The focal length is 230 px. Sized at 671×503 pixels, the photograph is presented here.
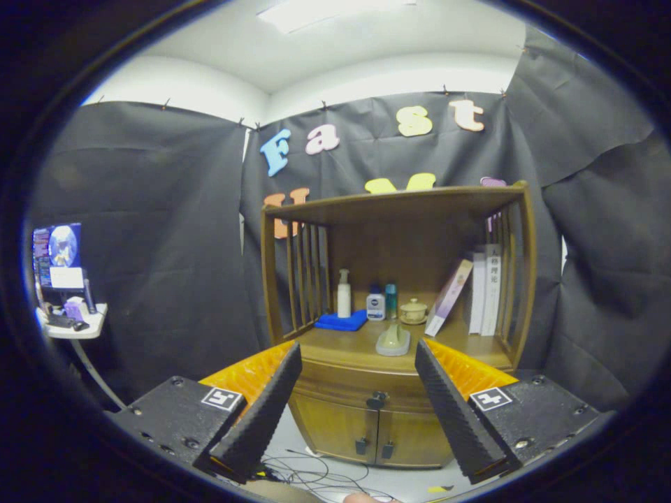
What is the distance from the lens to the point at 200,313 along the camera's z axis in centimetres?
105.8

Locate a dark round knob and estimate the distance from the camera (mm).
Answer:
[377, 400], 364 mm

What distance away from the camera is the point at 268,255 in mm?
529

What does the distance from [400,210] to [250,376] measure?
501 mm

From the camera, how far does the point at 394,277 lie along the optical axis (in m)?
0.723

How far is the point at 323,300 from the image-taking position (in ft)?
2.510

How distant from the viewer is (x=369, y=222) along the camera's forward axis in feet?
2.421

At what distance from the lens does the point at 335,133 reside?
1192mm

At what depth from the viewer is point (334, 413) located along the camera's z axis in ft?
1.346

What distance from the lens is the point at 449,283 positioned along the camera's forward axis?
532mm

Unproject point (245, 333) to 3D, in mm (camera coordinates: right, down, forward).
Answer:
(-586, 588, 1260)

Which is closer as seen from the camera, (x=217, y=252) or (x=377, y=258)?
(x=377, y=258)

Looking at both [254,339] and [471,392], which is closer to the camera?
[471,392]

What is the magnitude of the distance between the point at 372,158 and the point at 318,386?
46.44 inches

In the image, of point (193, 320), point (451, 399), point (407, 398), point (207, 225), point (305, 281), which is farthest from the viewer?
point (207, 225)

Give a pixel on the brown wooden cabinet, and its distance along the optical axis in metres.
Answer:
(356,351), 0.491 metres

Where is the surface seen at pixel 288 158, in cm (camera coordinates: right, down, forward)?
(-31.9, -68.3, 131.2)

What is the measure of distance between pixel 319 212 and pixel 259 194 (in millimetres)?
973

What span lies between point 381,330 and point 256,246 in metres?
0.990
